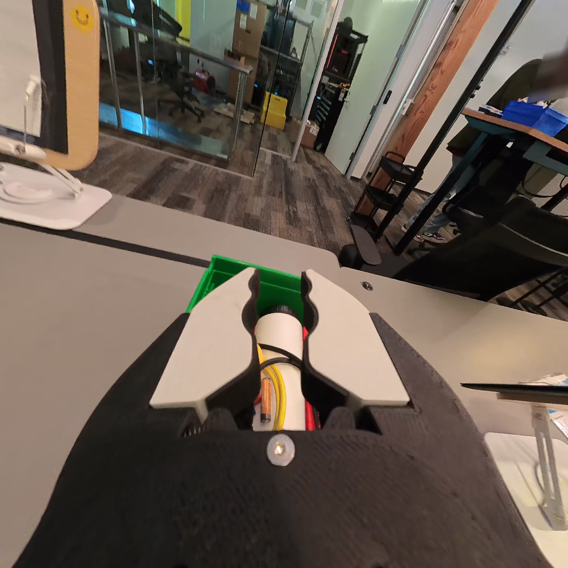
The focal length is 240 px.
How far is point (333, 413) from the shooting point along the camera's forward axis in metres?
0.060

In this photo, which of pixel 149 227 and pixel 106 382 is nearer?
pixel 106 382

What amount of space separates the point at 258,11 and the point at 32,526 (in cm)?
630.7

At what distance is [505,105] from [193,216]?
262.2 cm

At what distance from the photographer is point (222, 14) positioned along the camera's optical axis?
3.930m

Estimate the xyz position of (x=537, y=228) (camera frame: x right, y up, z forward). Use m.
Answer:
(0.647, 0.141, 0.608)

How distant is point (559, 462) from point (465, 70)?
5.065 meters

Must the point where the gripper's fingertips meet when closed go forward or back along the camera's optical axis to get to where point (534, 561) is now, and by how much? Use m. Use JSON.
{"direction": "back", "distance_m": 0.105}

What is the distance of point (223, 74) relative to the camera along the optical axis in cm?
369.4

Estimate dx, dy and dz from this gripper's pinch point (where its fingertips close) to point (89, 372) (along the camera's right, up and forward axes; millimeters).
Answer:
(-231, -113, 140)

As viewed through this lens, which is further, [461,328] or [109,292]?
[461,328]

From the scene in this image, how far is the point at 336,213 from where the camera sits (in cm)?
273.5

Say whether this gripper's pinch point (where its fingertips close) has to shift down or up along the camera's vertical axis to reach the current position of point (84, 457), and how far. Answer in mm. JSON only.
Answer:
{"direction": "down", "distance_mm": 45}

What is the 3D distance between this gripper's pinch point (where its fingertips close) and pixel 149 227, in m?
0.468

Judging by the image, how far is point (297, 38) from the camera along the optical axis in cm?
439.1

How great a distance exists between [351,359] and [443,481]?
34mm

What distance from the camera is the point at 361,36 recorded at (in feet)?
14.195

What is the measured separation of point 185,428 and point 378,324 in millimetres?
70

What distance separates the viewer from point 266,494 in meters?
0.044

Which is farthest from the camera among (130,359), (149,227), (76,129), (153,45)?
(153,45)

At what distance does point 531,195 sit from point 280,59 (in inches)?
189.30

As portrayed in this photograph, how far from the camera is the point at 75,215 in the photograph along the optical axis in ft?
1.488

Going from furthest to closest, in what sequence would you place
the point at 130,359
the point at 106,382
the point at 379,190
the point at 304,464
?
the point at 379,190 > the point at 130,359 > the point at 106,382 > the point at 304,464

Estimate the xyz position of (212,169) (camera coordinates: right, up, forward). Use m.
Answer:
(-0.777, 1.241, 2.580)

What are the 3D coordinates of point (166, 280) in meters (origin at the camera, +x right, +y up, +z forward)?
(-0.206, 0.005, 0.417)

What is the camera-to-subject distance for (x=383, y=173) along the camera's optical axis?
100.63 inches

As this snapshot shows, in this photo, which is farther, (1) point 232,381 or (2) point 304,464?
(1) point 232,381
